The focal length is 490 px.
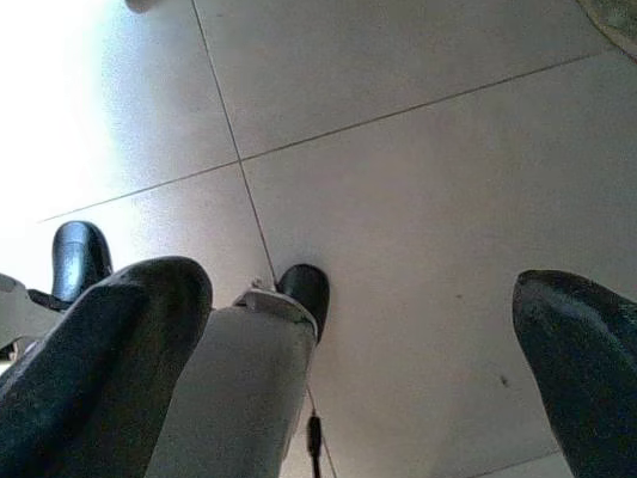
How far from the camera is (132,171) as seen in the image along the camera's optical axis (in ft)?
2.079

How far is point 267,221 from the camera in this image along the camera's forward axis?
2.068ft

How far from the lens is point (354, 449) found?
2.122 ft

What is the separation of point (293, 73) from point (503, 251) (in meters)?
0.356

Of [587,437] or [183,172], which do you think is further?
[183,172]

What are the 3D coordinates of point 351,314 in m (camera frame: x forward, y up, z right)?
(0.635, -0.100, 0.044)

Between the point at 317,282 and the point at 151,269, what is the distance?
51.7 centimetres

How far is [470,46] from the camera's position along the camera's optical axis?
61.7cm

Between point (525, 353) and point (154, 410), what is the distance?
0.229 ft

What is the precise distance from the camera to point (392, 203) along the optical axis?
627 millimetres

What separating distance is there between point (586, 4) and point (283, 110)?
41.1cm

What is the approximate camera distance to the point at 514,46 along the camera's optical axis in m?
0.617

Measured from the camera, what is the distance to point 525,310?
3.71 inches

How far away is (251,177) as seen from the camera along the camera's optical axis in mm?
629

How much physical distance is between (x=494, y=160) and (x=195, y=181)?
0.387 m

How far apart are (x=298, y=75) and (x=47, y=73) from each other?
1.061 ft

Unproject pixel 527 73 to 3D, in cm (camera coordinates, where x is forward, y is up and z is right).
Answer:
(61.9, 21.3, 26.9)

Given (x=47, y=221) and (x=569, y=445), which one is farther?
(x=47, y=221)

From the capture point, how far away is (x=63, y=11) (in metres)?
0.632

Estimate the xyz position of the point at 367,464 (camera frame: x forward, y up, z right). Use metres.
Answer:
(0.648, -0.303, 0.066)

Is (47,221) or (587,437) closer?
(587,437)
